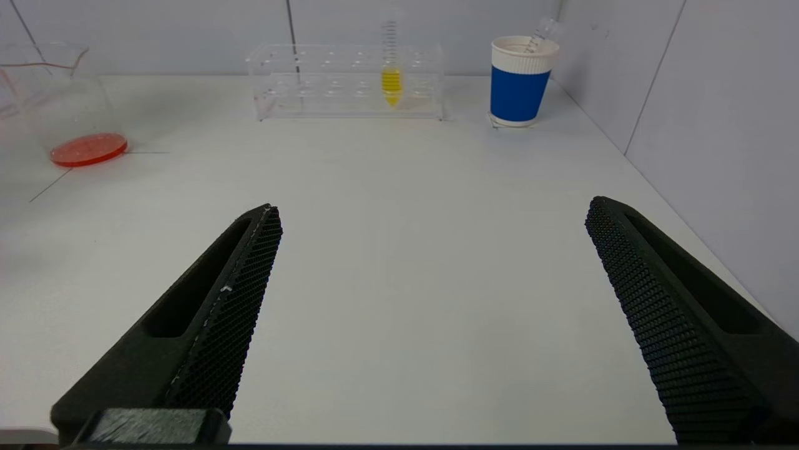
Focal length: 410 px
The estimated width of the blue paper cup is 2.5 inches.
A ruler laid along the blue paper cup would read about 4.3 inches.
As far as I can tell, the blue paper cup is 17.9 inches from the camera.
